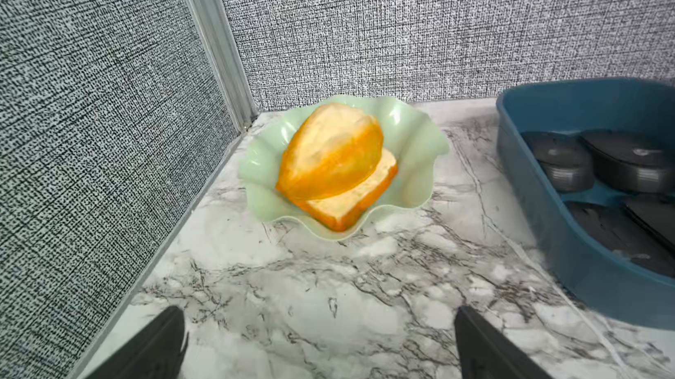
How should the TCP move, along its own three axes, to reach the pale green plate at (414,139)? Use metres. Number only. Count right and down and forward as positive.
(0.117, 0.030, 0.228)
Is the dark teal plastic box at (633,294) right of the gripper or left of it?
right
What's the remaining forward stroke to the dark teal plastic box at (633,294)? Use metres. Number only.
0.051
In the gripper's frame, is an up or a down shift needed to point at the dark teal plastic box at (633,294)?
down
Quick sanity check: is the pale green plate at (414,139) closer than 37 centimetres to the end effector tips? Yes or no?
yes
